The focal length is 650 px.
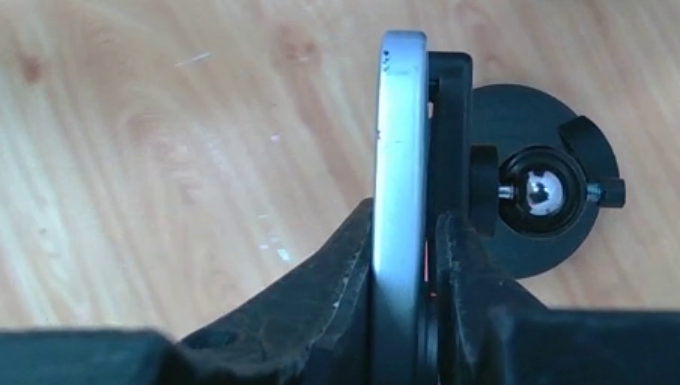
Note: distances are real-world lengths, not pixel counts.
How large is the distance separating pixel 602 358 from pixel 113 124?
0.421 m

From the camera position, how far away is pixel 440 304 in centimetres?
10.1

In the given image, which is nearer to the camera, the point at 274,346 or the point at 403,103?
the point at 274,346

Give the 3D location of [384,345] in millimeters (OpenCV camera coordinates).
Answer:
(8, 25, 107)

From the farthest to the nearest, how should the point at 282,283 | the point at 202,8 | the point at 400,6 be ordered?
the point at 202,8 → the point at 400,6 → the point at 282,283

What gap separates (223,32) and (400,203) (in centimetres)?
32.2

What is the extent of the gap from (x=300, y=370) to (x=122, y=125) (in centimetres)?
38.5

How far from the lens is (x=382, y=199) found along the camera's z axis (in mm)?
111

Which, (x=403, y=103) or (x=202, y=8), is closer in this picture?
(x=403, y=103)

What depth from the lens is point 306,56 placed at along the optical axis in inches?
15.56

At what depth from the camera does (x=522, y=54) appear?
1.207 feet

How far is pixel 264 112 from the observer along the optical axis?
0.402 meters

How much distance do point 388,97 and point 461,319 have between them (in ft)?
0.156

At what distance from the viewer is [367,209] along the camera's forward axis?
138 millimetres

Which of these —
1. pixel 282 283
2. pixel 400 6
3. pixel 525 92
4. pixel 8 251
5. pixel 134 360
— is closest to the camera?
pixel 134 360

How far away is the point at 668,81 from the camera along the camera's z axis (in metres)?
0.351

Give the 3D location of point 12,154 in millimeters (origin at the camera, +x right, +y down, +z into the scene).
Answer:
(-201, -25, 436)

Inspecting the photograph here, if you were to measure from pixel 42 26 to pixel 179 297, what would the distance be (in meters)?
0.191

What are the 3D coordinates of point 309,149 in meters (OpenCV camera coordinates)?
(-0.017, -0.026, 0.397)

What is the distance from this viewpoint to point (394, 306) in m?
0.107

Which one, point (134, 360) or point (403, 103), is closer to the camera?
point (134, 360)

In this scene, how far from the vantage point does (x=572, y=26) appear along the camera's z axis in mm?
361

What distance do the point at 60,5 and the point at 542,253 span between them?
33.3cm
